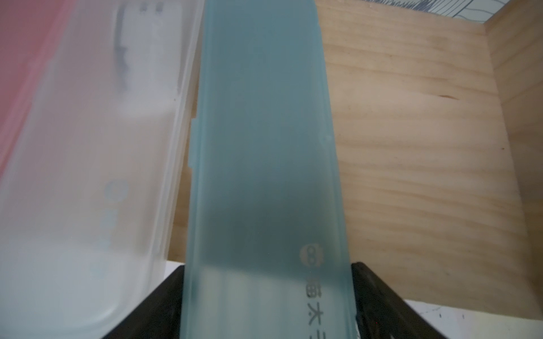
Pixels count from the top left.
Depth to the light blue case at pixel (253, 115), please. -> 10.3 centimeters.
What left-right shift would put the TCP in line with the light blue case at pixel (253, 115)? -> Left by 0.9 centimeters.
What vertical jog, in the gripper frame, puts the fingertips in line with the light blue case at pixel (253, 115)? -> Up by 6.5 centimeters.
